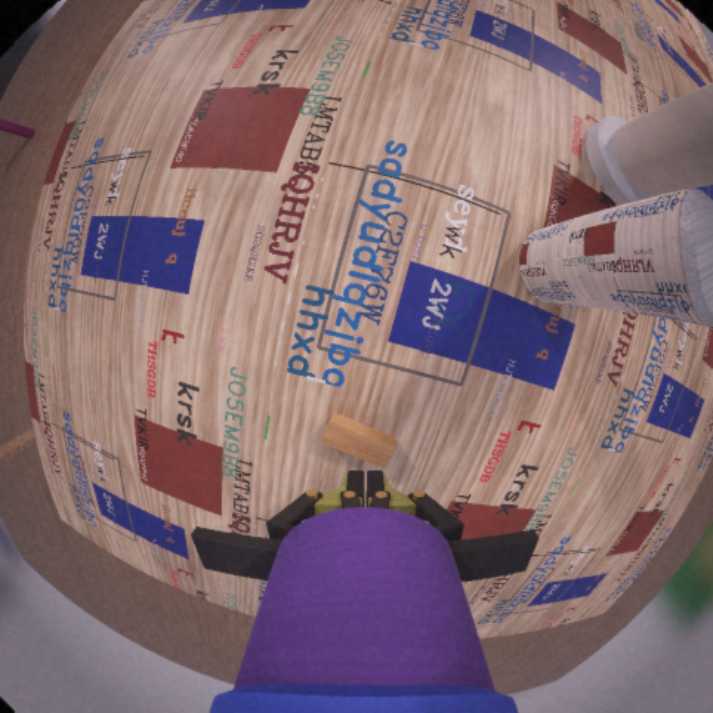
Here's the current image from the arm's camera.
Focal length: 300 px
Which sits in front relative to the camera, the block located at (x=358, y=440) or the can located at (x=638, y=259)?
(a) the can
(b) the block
(a) the can
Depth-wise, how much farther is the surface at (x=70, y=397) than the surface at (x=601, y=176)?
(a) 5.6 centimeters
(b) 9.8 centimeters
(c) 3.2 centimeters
(a) 5.6 centimeters
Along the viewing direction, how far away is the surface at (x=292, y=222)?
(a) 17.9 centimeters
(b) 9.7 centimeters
(a) 17.9 centimeters
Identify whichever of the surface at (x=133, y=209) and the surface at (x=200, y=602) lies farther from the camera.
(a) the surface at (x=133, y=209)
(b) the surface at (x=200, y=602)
(b) the surface at (x=200, y=602)
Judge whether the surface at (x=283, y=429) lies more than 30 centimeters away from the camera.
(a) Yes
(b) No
(b) No
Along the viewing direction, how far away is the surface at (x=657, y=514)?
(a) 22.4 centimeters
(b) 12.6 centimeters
(a) 22.4 centimeters
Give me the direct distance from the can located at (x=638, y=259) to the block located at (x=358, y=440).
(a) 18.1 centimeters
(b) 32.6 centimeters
(a) 18.1 centimeters
